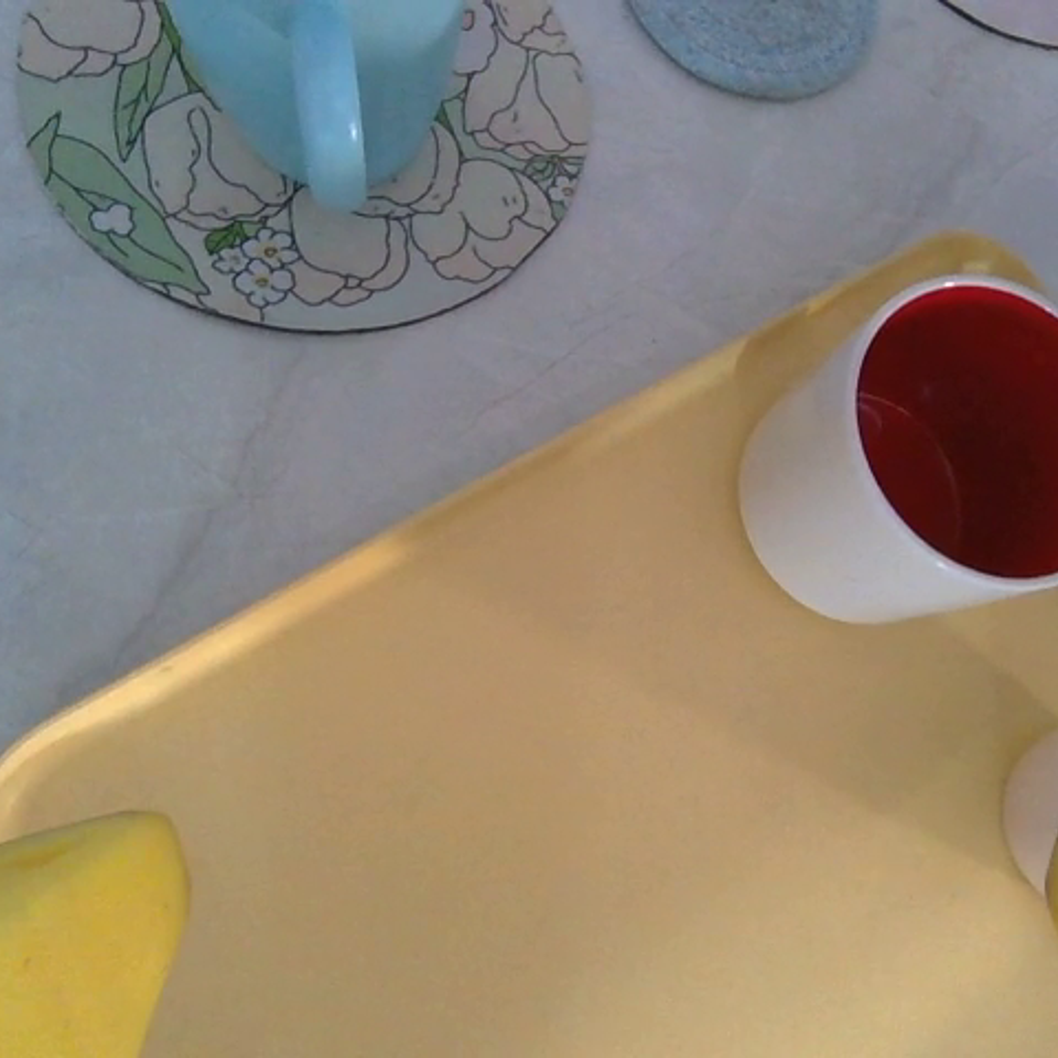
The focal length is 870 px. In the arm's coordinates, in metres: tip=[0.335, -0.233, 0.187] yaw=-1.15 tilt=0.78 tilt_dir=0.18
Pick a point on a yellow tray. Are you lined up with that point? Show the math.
Yellow tray: at (530, 783)
Where the gripper would land if it went straight down: (482, 821)
Error right in the picture ≈ 0.013 m
Error up in the picture ≈ 0.010 m
Picture right, in the arm's axes = (cos(yaw), sin(yaw)) = (cos(-1.15), sin(-1.15)) = (0.408, -0.913)
Picture up, in the arm's axes = (-sin(yaw), cos(yaw)) = (0.913, 0.408)
Move = error right · picture right + error up · picture up = 0.013 · (0.408, -0.913) + 0.010 · (0.913, 0.408) = (0.014, -0.008) m
Goal = tip + move = (0.335, -0.233) + (0.014, -0.008) = (0.349, -0.241) m
Length of the move = √(0.014² + (-0.008)²) = 0.016 m
Lined up (within 0.02 m)? 0.016 < 0.02, so yes
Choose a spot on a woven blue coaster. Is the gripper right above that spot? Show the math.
Woven blue coaster: at (770, 49)
Where the gripper would land if it went straight down: (482, 821)
Error right in the picture ≈ 0.099 m
Error up in the picture ≈ 0.280 m
Picture right, in the arm's axes = (cos(yaw), sin(yaw)) = (cos(-1.15), sin(-1.15)) = (0.408, -0.913)
Picture up, in the arm's axes = (-sin(yaw), cos(yaw)) = (0.913, 0.408)
Move = error right · picture right + error up · picture up = 0.099 · (0.408, -0.913) + 0.280 · (0.913, 0.408) = (0.296, 0.024) m
Goal = tip + move = (0.335, -0.233) + (0.296, 0.024) = (0.631, -0.209) m
Length of the move = √(0.296² + 0.024²) = 0.297 m
Lined up (within 0.02 m)? 0.297 ≥ 0.02, so no
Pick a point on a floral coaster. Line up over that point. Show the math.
Floral coaster: at (148, 170)
Where the gripper would land if it went straight down: (482, 821)
Error right in the picture ≈ -0.111 m
Error up in the picture ≈ 0.194 m
Picture right, in the arm's axes = (cos(yaw), sin(yaw)) = (cos(-1.15), sin(-1.15)) = (0.408, -0.913)
Picture up, in the arm's axes = (-sin(yaw), cos(yaw)) = (0.913, 0.408)
Move = error right · picture right + error up · picture up = -0.111 · (0.408, -0.913) + 0.194 · (0.913, 0.408) = (0.132, 0.180) m
Goal = tip + move = (0.335, -0.233) + (0.132, 0.180) = (0.467, -0.053) m
Length of the move = √(0.132² + 0.180²) = 0.223 m
Lined up before moving (within 0.02 m)? 0.223 ≥ 0.02, so no
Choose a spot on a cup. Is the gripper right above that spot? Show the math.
Cup: at (953, 468)
Where the gripper would land if it went straight down: (482, 821)
Error right in the picture ≈ 0.153 m
Error up in the picture ≈ 0.111 m
Picture right, in the arm's axes = (cos(yaw), sin(yaw)) = (cos(-1.15), sin(-1.15)) = (0.408, -0.913)
Picture up, in the arm's axes = (-sin(yaw), cos(yaw)) = (0.913, 0.408)
Move = error right · picture right + error up · picture up = 0.153 · (0.408, -0.913) + 0.111 · (0.913, 0.408) = (0.164, -0.094) m
Goal = tip + move = (0.335, -0.233) + (0.164, -0.094) = (0.499, -0.327) m
Length of the move = √(0.164² + (-0.094)²) = 0.189 m
Lined up (within 0.02 m)? 0.189 ≥ 0.02, so no
